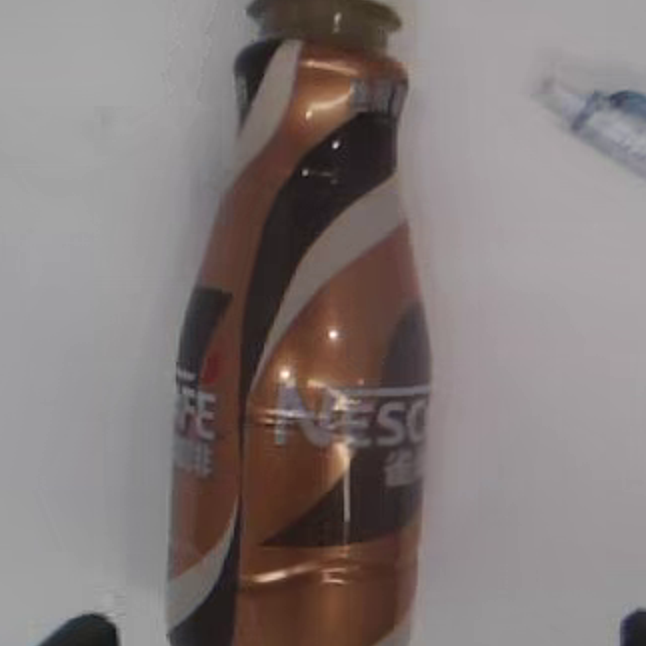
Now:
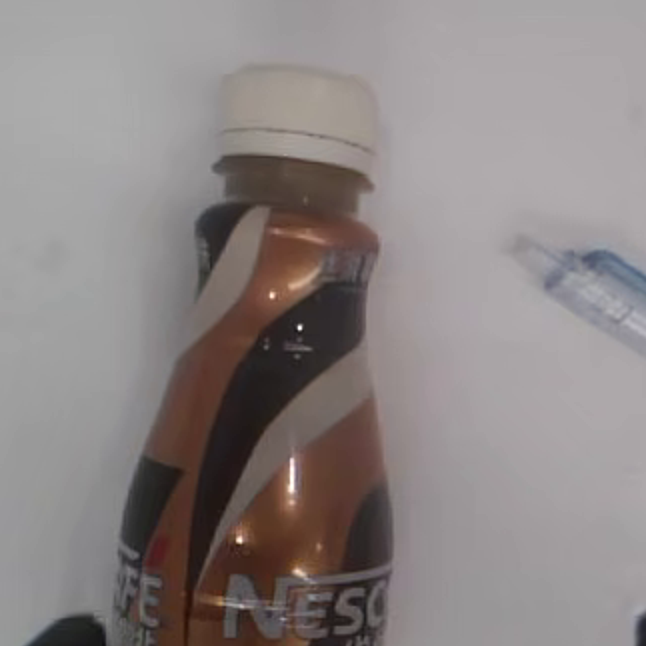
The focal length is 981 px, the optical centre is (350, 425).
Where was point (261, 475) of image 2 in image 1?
[302, 295]
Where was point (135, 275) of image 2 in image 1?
[178, 130]
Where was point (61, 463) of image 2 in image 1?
[117, 314]
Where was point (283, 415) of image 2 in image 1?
[322, 238]
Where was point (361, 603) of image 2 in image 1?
[401, 417]
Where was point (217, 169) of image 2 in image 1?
[251, 11]
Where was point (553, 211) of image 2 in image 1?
[579, 52]
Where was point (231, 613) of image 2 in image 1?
[280, 421]
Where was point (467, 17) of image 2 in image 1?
out of view
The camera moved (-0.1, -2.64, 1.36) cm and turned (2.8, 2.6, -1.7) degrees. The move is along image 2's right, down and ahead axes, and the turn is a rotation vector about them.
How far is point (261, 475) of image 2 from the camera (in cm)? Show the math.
Same point in image 1: (302, 295)
Lens distortion: small
Without the rotation = (302, 295) rotated by (-2.8, -2.6, 1.7) degrees = (261, 341)
Shift in y = 341 - 475 = -134 px
Pixels from centre = 341 - 425 = -84 px
Depth = (focal length * move down - pixels from centre * move ahead) / shift = (981 * (-2.64) - (-84) * 1.36) / (-134) = (-2589.84 - (-114.24)) / (-134) = -2475.6 / (-134) = 18.5 cm
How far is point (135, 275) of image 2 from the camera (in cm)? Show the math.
Same point in image 1: (178, 130)
Lens distortion: small
Without the rotation = (178, 130) rotated by (-2.8, -2.6, 1.7) degrees = (142, 174)
Shift in y = 174 - 275 = -101 px
Pixels from centre = 174 - 425 = -251 px
Depth = (focal length * move down - pixels from centre * move ahead) / shift = (981 * (-2.64) - (-251) * 1.36) / (-101) = (-2589.84 - (-341.36)) / (-101) = -2248.48 / (-101) = 22.3 cm
